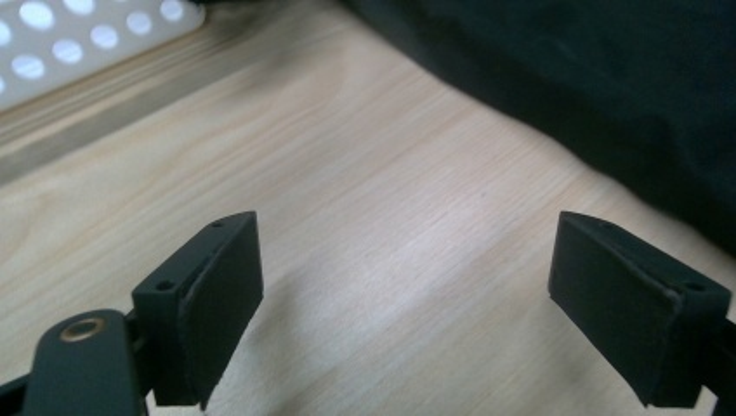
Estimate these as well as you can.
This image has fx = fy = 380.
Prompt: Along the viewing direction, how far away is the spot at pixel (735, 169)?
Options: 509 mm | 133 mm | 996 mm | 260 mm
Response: 133 mm

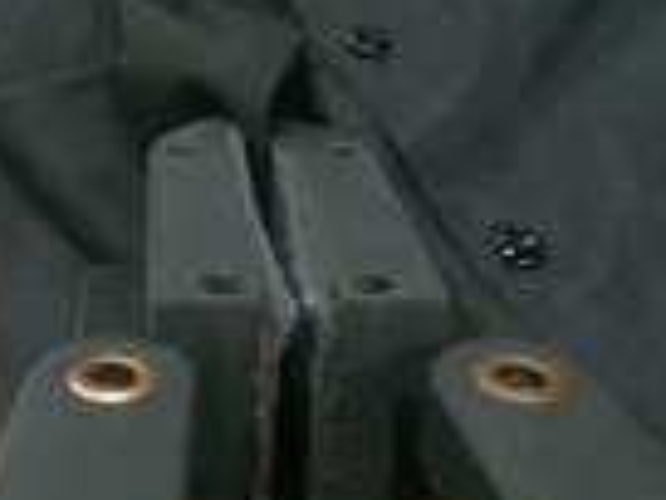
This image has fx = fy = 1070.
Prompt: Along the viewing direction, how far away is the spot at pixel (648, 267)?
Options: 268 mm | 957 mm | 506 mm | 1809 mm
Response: 268 mm

